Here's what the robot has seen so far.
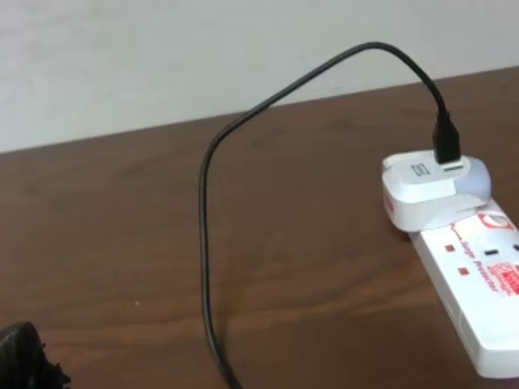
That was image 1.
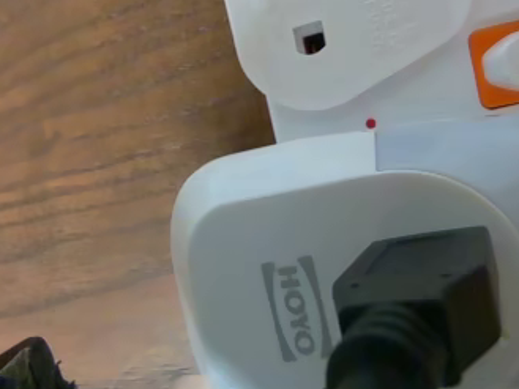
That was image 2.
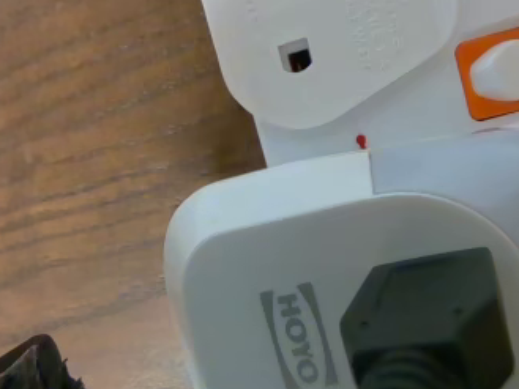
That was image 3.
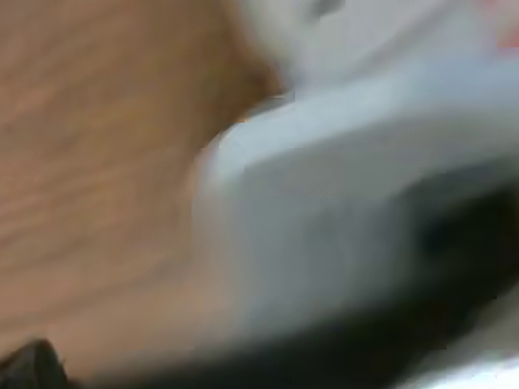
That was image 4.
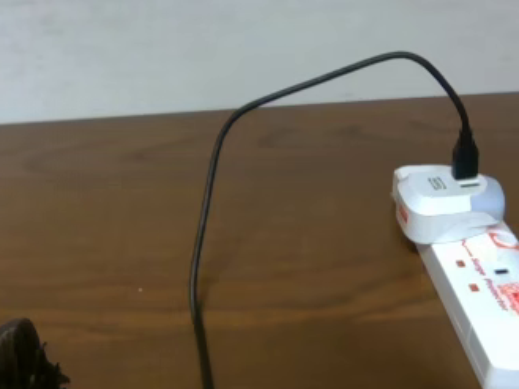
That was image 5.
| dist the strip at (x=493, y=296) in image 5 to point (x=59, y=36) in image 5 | 516 mm |
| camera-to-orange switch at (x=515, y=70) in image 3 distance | 96 mm |
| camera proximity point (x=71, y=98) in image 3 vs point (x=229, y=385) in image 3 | point (x=229, y=385) in image 3 |
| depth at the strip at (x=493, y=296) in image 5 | 295 mm |
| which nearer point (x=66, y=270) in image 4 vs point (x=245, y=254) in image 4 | point (x=245, y=254) in image 4 |
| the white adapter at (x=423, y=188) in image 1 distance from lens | 325 mm |
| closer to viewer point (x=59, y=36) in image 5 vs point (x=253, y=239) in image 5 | point (x=253, y=239) in image 5 |
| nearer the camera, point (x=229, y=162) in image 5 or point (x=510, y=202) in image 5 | point (x=510, y=202) in image 5 |
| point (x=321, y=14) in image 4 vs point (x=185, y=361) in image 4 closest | point (x=321, y=14) in image 4 |
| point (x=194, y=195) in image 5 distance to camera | 459 mm |
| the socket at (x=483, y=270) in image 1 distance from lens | 292 mm |
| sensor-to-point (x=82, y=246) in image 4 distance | 165 mm |
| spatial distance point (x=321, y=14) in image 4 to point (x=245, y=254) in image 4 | 53 mm |
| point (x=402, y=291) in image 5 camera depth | 337 mm |
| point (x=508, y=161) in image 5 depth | 465 mm |
